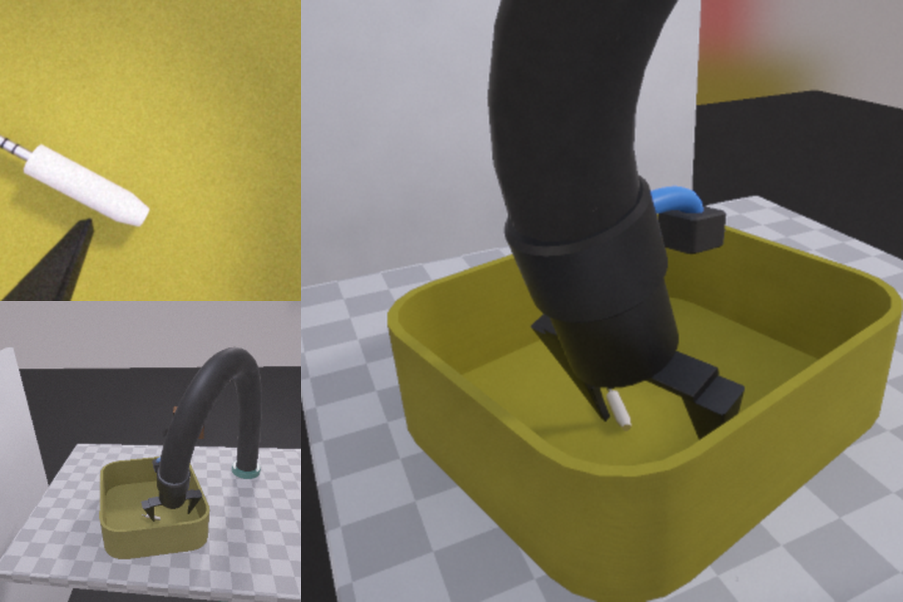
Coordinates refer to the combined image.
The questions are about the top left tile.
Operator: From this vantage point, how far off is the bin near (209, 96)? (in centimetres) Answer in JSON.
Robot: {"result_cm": 13}
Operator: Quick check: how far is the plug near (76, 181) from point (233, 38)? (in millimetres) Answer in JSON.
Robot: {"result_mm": 64}
